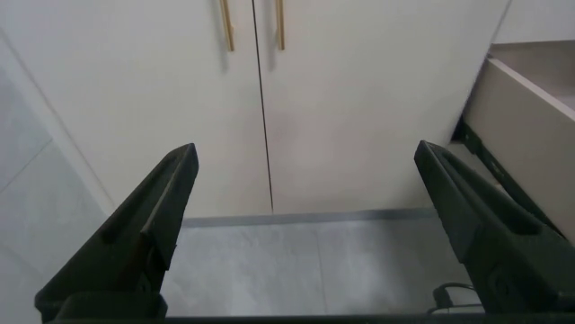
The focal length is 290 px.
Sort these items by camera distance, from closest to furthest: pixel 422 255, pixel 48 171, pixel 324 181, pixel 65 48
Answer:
pixel 65 48 → pixel 48 171 → pixel 324 181 → pixel 422 255

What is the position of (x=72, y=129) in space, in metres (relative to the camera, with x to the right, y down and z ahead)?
(-0.399, -0.069, 0.541)

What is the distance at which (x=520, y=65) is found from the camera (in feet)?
2.03

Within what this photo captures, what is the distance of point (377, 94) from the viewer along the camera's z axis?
54.4 centimetres

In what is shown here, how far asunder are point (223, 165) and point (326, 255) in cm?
38.2

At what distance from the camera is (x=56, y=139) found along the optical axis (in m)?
0.55

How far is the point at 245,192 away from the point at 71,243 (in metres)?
0.37

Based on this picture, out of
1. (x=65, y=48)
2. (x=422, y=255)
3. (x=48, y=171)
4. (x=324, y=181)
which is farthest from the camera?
(x=422, y=255)

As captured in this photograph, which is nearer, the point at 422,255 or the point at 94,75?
the point at 94,75

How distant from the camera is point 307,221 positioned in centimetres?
86.5

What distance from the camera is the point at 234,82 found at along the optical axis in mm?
508

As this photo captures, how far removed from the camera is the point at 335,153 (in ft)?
2.08

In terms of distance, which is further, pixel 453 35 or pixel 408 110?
pixel 408 110

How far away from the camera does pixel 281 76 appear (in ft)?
1.67

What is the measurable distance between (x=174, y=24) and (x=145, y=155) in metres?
0.28

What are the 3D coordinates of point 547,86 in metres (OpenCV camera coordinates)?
(0.618, -0.187, 0.683)

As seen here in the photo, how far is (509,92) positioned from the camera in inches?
18.83

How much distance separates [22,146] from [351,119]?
58.3 cm

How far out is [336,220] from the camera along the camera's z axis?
861 millimetres

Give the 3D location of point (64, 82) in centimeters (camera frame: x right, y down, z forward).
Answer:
(-36.9, -13.9, 48.2)

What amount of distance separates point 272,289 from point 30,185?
541 millimetres

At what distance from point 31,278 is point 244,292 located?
0.42 m
